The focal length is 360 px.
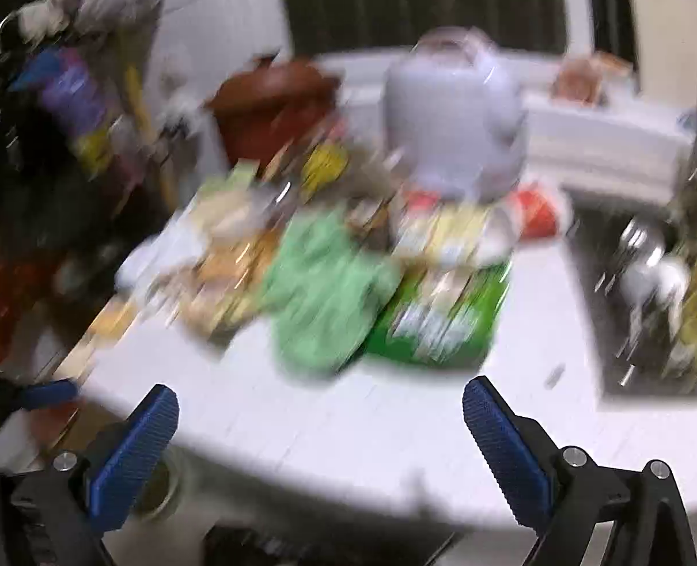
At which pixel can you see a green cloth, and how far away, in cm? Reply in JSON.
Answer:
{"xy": [323, 285], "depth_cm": 25.4}

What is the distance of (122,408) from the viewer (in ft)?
0.854

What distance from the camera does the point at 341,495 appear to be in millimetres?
197

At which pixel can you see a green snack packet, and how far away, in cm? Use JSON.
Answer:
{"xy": [438, 319], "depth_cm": 27.2}

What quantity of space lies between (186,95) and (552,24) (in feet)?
2.794

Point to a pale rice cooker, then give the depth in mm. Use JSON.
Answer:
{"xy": [455, 118], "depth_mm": 372}

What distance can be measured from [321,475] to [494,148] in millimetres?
395

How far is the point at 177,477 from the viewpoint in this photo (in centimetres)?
88.9

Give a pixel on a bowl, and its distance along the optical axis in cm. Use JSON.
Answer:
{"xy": [156, 486], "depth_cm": 85.6}

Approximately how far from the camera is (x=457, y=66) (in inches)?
13.89

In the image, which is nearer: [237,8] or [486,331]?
[486,331]

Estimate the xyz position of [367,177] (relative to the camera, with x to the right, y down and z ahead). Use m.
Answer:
(0.019, -0.101, 0.329)

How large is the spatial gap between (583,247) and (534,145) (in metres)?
0.274

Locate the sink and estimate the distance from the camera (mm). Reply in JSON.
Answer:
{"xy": [614, 338], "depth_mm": 259}

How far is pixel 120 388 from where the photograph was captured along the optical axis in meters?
0.277

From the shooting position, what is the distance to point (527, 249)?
0.378 m

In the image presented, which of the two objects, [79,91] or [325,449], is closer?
[325,449]

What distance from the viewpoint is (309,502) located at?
213mm

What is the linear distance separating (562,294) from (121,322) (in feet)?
1.553

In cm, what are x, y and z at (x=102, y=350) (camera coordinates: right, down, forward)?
(-27.2, 7.5, 32.0)

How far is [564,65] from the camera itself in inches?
18.52

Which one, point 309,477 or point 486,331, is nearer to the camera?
point 309,477
